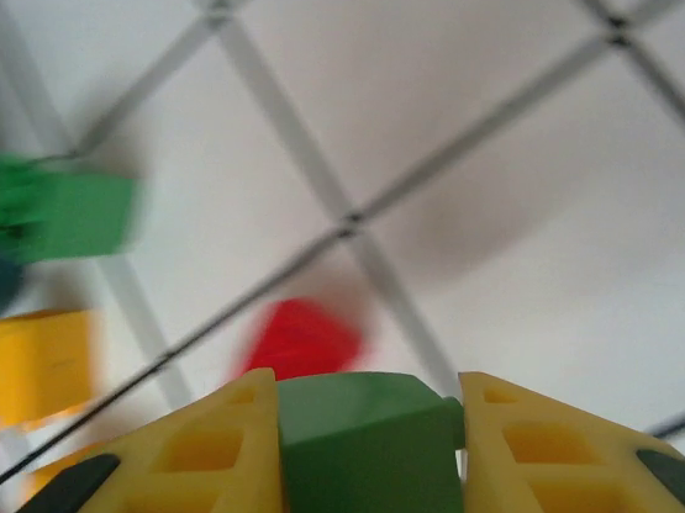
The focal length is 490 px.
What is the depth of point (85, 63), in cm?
21.3
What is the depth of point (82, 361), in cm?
20.3
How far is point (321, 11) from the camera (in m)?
0.17
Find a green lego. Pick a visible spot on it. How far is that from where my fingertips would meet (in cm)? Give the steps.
Where the fingertips would meet: at (372, 403), depth ≈ 9.3 cm
Green lego: at (36, 212), depth ≈ 16.5 cm
Ahead = object depth - fingertip depth = 16.5 - 9.3 = 7.2 cm
Right of the fingertips ≈ -11.3 cm
Down from the fingertips ≈ -3.8 cm
Straight-line distance = √(ahead² + right² + down²) = √(7.2² + (-11.3)² + (-3.8)²) = 13.9 cm
